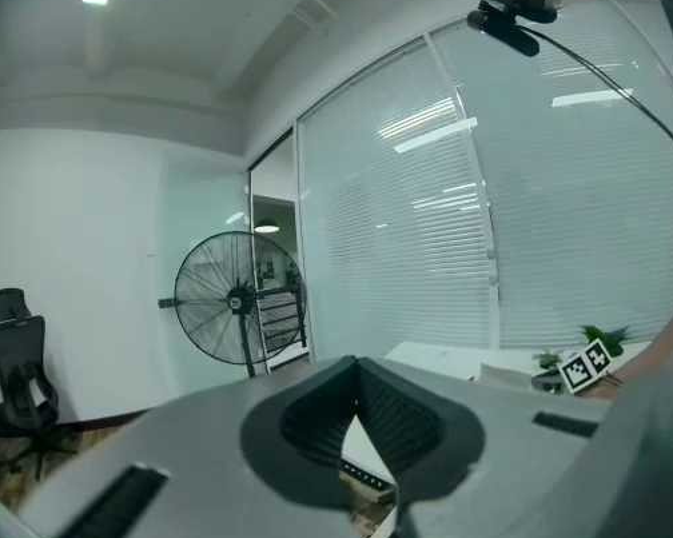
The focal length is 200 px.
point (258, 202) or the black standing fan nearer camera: The black standing fan.
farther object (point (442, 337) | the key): Not visible.
